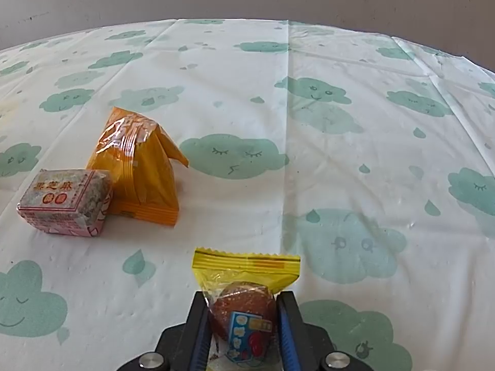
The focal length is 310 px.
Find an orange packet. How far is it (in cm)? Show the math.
Location: (135, 149)
Opposite edges: (127, 216), (147, 117)
Apparent size = √((147 − 127)² + (216 − 117)²) = 101 px
Physical size ≈ 5.4 cm
Distance from the camera = focal length × physical size ÷ apparent size = 310 × 5.4 ÷ 101 = 16.6 cm
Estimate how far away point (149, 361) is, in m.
0.07
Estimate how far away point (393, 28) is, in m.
0.87
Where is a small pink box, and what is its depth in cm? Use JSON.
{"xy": [67, 202], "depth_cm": 13.8}
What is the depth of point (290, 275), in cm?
11.8
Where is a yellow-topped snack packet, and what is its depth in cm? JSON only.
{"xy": [240, 287], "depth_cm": 11.2}
